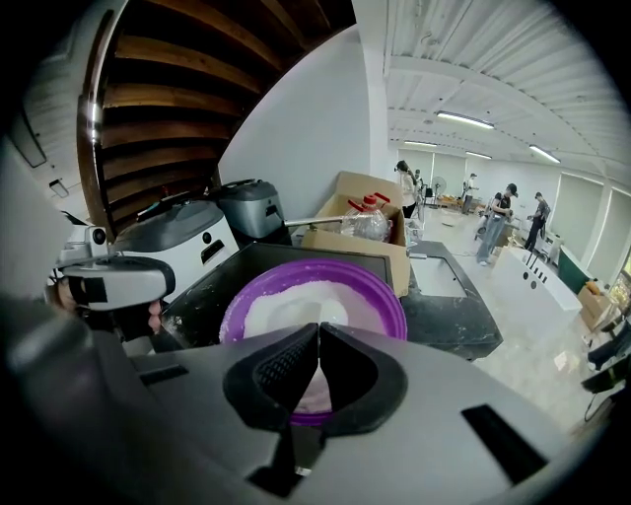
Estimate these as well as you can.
farther from camera (the point at 277,217 vs the point at 281,308): The point at 277,217
which farther the point at 450,289 or the point at 286,240: The point at 286,240
the point at 372,209 camera range: 0.685 metres
nearer to lens (the point at 281,248 / the point at 307,232): The point at 281,248
spatial distance the point at 281,248 to the point at 281,308: 0.455 metres
point-to-point distance the point at 372,209–the point at 450,289: 0.659 metres
